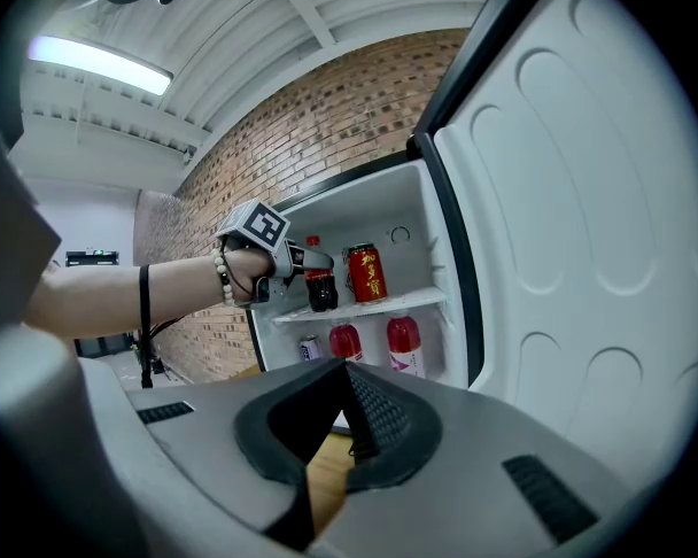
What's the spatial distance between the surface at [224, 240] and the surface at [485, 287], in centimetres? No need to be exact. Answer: 32 centimetres
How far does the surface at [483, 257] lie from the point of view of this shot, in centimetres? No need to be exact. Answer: 13 centimetres
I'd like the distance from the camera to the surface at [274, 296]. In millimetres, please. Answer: 266 millimetres
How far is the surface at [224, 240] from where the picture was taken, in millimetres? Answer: 221 millimetres
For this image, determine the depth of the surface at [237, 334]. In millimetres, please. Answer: 1010 millimetres
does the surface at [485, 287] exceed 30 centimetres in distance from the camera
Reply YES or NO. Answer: NO
